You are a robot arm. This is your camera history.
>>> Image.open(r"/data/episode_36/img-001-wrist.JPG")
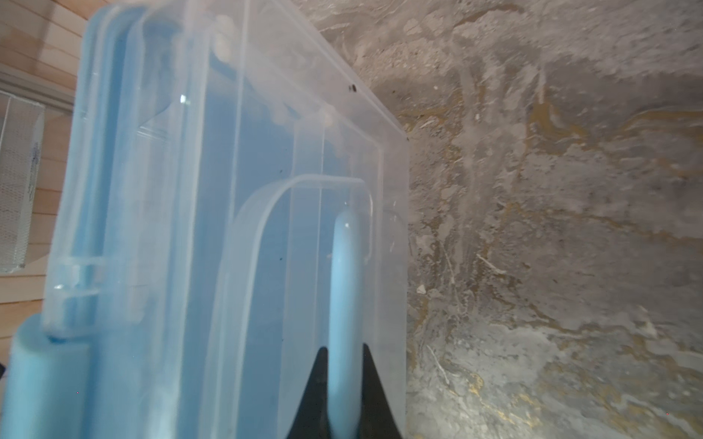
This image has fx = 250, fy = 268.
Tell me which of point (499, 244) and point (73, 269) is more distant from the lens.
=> point (499, 244)
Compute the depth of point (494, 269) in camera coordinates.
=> 15.6 cm
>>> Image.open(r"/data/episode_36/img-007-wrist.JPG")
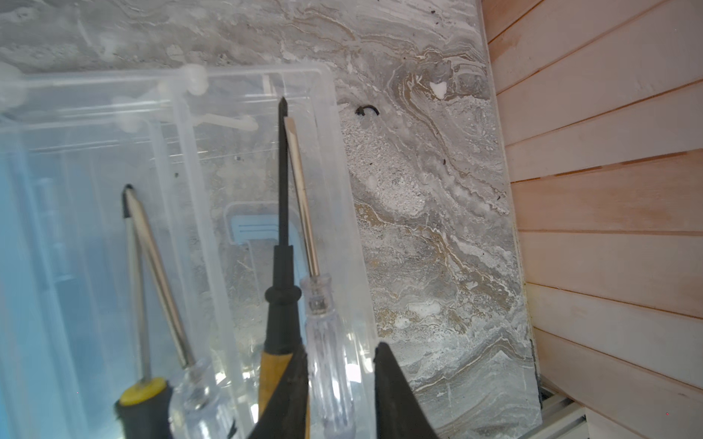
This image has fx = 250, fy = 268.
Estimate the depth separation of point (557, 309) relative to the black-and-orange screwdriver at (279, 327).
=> 25.2 cm
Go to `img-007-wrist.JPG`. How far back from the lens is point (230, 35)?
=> 21.1 cm
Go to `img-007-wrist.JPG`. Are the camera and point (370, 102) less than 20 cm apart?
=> no
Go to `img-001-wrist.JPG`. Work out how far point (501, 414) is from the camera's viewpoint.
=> 14.8 cm
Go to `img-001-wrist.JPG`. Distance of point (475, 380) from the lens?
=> 15.6 cm
